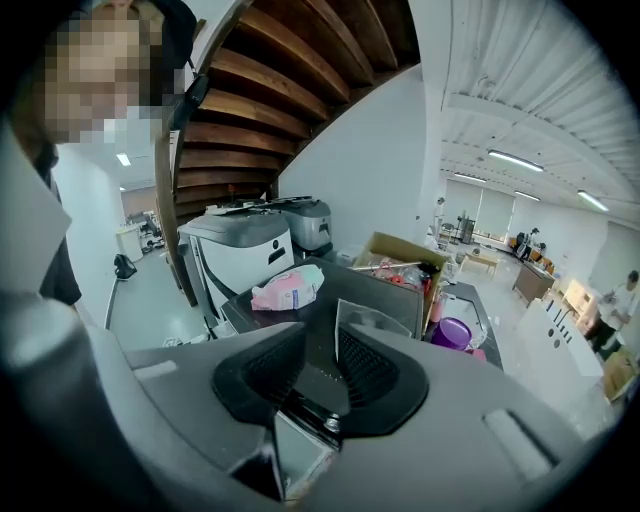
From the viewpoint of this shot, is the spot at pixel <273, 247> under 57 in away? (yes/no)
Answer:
yes
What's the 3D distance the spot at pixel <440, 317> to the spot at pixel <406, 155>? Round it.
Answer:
about 50 in
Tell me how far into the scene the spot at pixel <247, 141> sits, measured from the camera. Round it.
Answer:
about 42 in
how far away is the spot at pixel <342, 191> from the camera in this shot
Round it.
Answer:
about 58 in
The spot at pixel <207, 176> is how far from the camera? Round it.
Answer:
about 48 in
